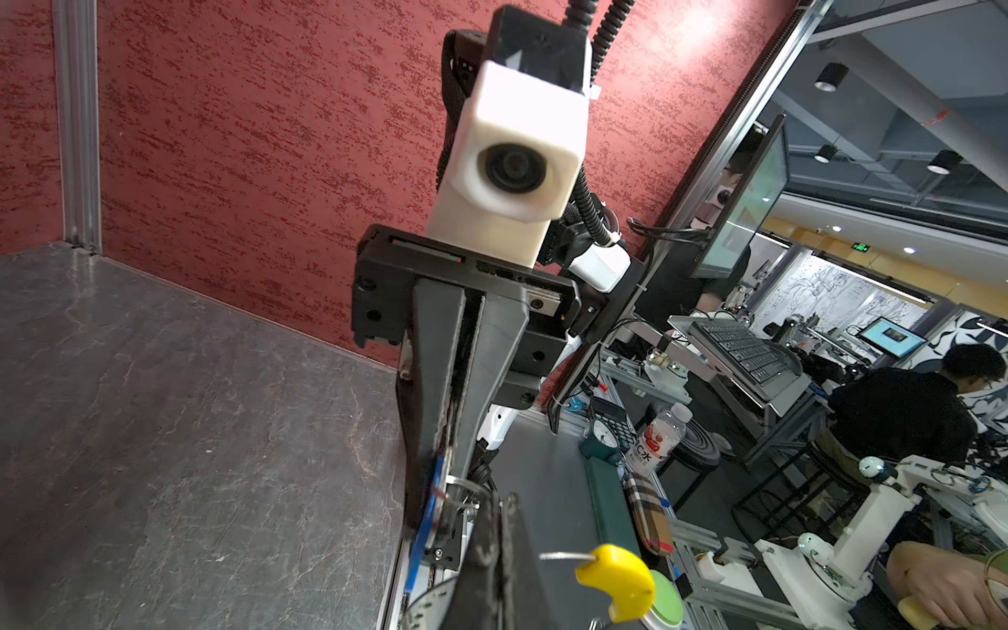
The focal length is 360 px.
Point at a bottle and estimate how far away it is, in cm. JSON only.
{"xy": [663, 434], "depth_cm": 77.0}
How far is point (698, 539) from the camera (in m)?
0.742
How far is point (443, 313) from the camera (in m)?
0.135
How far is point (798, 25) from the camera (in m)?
0.539
